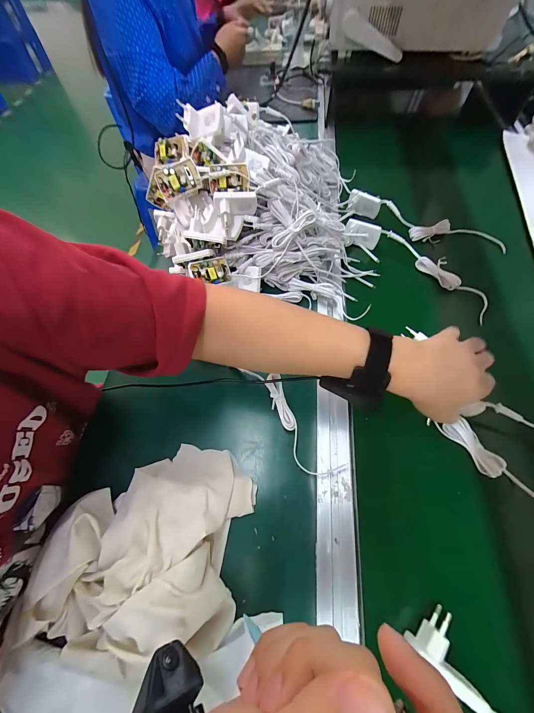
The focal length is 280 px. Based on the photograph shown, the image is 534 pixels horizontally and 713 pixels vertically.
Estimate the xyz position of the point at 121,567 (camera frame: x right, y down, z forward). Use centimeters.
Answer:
(-12.4, 18.0, 24.0)

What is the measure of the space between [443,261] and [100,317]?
20.02 inches

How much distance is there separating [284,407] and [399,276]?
327 millimetres

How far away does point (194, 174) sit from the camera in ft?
1.32

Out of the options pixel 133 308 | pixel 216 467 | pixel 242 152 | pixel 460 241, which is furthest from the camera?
pixel 460 241

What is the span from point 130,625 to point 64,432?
180 millimetres

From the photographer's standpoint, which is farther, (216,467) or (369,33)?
(369,33)

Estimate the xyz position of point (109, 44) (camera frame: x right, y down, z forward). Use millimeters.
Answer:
(-393, -776, 701)

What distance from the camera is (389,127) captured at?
775 mm

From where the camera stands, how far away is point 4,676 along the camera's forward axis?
0.25m

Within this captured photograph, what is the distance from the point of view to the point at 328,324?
27.2 centimetres

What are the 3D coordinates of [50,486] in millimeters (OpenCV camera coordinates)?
(-219, 132, 285)

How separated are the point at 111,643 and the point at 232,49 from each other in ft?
4.11

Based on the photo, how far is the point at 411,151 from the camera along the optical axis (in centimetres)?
75.8

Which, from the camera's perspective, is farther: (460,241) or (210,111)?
(460,241)

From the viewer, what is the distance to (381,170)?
784mm

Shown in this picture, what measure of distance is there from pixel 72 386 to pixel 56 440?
0.186ft

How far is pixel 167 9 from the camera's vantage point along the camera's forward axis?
75.6 cm

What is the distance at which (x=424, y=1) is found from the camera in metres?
0.57

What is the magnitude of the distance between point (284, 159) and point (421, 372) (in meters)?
0.42

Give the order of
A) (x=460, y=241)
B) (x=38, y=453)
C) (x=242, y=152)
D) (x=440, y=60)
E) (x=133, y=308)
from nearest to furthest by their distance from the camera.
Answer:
1. (x=133, y=308)
2. (x=38, y=453)
3. (x=242, y=152)
4. (x=460, y=241)
5. (x=440, y=60)

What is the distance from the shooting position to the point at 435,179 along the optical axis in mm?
748

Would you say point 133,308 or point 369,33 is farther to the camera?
point 369,33
